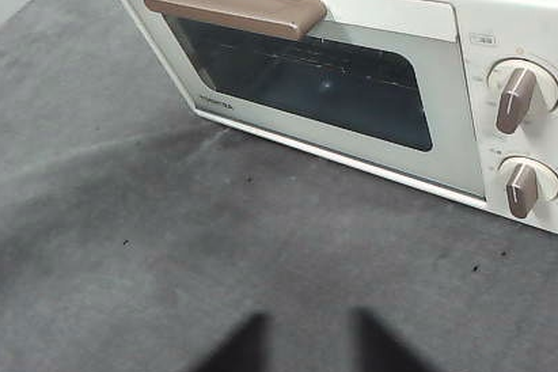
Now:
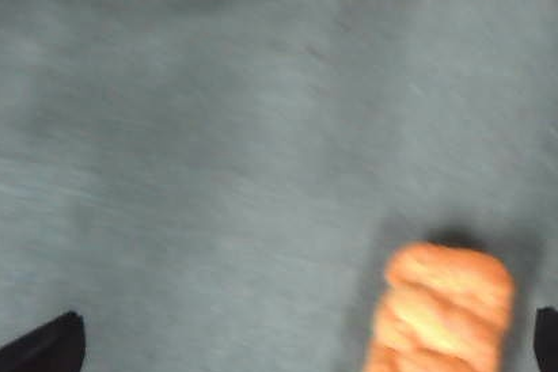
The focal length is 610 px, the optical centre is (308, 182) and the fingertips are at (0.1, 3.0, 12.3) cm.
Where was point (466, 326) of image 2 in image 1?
out of view
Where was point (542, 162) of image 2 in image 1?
out of view
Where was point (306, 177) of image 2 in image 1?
[445, 369]
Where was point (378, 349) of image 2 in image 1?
out of view
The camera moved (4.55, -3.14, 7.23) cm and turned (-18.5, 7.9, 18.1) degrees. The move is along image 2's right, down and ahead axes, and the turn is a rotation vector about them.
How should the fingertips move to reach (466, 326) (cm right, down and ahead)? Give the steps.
In image 1: out of view, so can't triangulate
Estimated depth ≈ 25.7 cm
Right of the camera = (x − centre x) × depth ÷ focal length = (466 − 308) × 25.7 ÷ 610 = 6.7 cm
Down from the camera = (y − centre y) × depth ÷ focal length = (326 − 182) × 25.7 ÷ 610 = 6.1 cm
From the fingertips = (right, down, depth) − fingertips = (6.7, 6.1, 25.7) − (0.1, 3.0, 12.3) = (6.6, 3.1, 13.4) cm
Is that point where the fingertips would close? no
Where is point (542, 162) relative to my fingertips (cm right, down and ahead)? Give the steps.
In image 1: out of view, so can't triangulate
Estimated depth ≈ 29.9 cm
Right of the camera = (x − centre x) × depth ÷ focal length = (542 − 308) × 29.9 ÷ 610 = 11.5 cm
Down from the camera = (y − centre y) × depth ÷ focal length = (162 − 182) × 29.9 ÷ 610 = -1.0 cm
From the fingertips = (right, down, depth) − fingertips = (11.5, -1.0, 29.9) − (0.1, 3.0, 12.3) = (11.4, -4.0, 17.6) cm
Is that point where the fingertips would close? no
